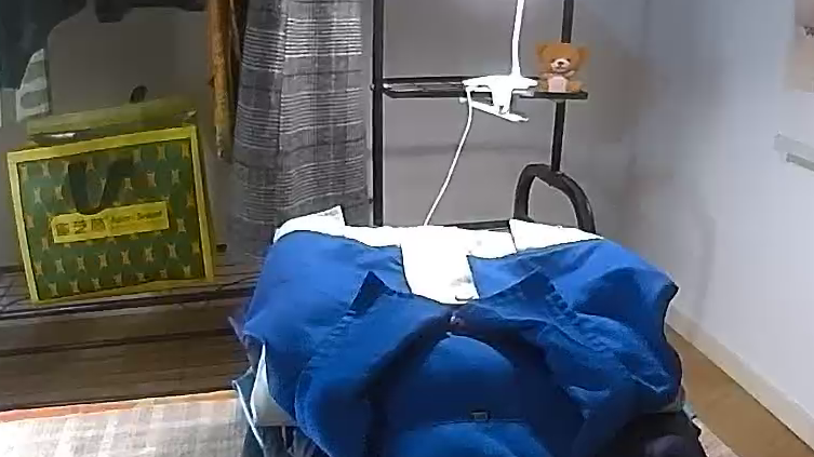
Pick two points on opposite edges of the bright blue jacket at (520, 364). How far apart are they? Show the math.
Physical span ≈ 28.2 cm
Endpoints: (265, 358), (679, 369)
Span in the image = √((679 - 265)² + (369 - 358)²) = 414 px
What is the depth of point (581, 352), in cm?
43.1
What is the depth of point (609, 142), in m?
1.722
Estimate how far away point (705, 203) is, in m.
1.396
